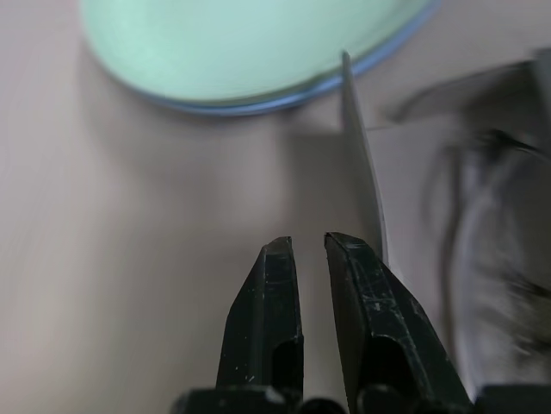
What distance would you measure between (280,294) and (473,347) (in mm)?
86

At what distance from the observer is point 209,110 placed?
0.168m

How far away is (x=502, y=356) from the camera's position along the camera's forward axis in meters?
0.112

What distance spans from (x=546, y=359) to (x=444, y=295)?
0.034 metres

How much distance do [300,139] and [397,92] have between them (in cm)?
4.6

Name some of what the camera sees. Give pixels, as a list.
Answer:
- light blue plate [258,47]

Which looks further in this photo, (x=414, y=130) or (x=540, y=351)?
(x=414, y=130)

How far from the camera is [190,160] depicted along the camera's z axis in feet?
0.555

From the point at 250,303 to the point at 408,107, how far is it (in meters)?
0.114

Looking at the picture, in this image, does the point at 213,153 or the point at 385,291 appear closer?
the point at 385,291

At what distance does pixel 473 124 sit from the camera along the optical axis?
135 millimetres

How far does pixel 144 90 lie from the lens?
0.178 m

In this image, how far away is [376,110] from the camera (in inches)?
5.80

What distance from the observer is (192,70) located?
0.183 m

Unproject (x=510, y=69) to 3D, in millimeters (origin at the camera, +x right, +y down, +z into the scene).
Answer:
(85, -51, 122)

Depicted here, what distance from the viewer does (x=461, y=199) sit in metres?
0.131

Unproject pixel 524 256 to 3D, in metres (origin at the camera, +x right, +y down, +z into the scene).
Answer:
(0.087, 0.017, 0.117)
